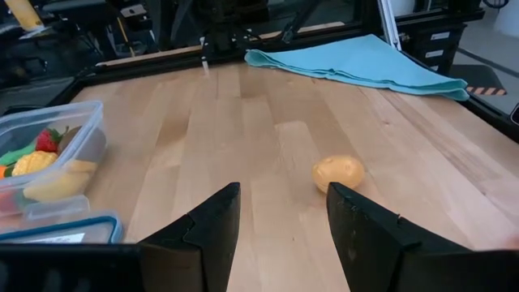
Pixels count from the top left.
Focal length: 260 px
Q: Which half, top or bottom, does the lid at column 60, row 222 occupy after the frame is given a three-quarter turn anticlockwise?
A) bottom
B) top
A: B)
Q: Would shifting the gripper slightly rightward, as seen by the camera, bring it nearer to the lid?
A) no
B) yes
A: A)
